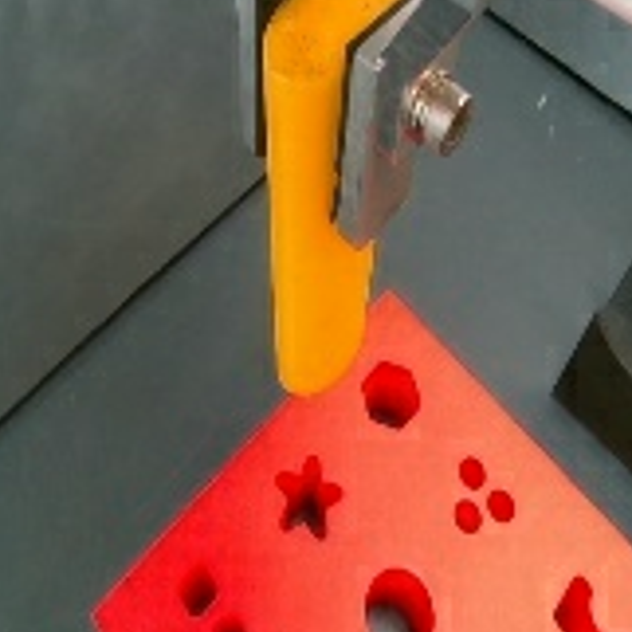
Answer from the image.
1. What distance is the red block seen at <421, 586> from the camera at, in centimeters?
33.1 centimeters
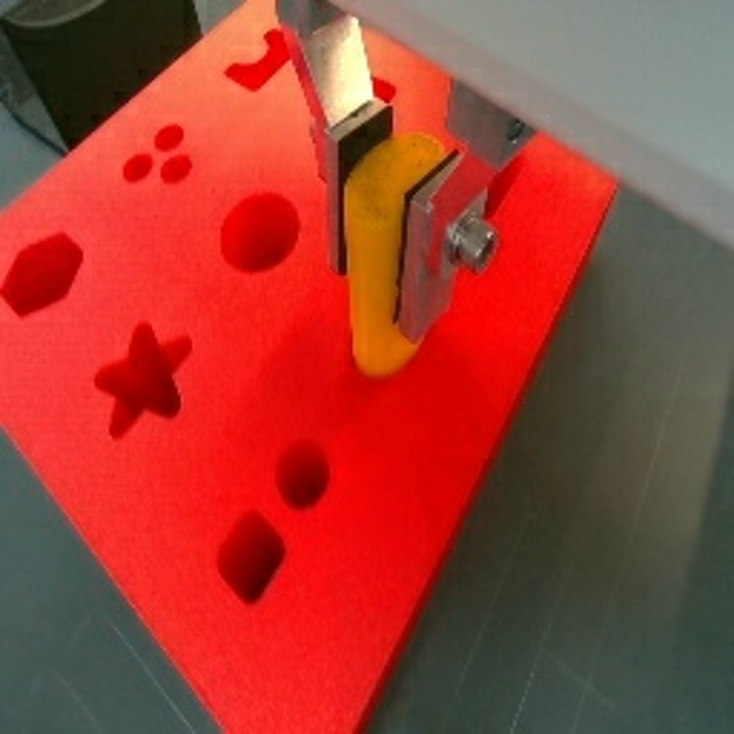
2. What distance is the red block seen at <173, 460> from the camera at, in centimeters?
15.4 centimeters
